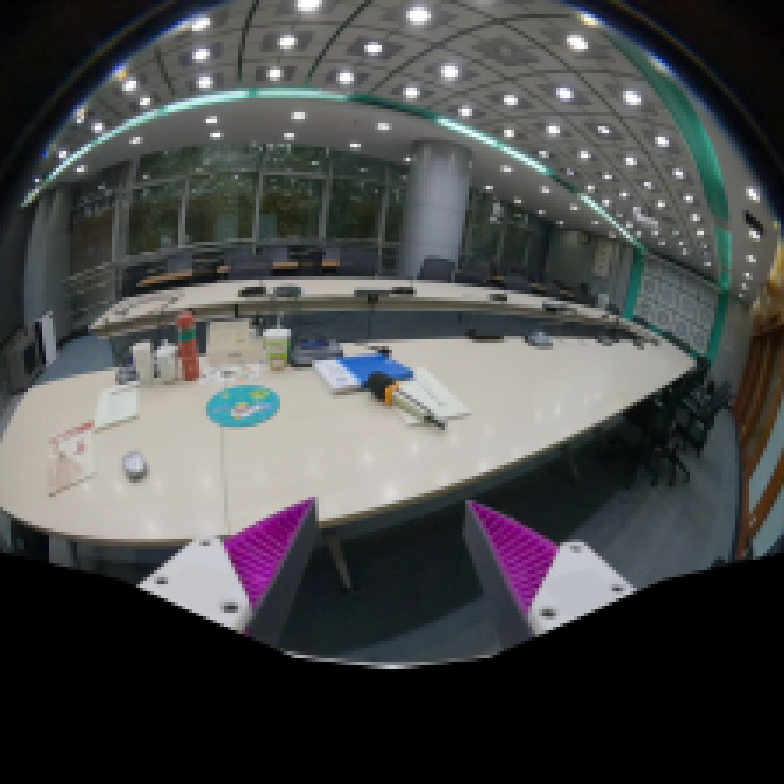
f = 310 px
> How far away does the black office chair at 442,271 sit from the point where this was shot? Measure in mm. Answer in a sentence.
It's roughly 4029 mm from the lens.
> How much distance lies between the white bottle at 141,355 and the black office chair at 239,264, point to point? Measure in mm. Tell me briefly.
Just about 2468 mm.
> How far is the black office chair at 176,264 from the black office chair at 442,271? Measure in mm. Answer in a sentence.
The distance is about 3997 mm.
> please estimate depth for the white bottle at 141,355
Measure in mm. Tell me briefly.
Estimated at 732 mm.
